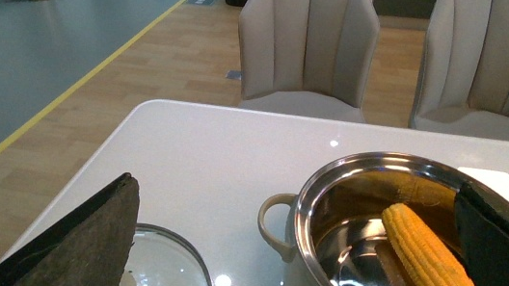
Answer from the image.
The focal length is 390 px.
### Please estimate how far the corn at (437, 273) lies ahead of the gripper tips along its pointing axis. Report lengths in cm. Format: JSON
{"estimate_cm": 16.5}

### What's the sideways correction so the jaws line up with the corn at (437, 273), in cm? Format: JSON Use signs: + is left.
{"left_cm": -16.5}

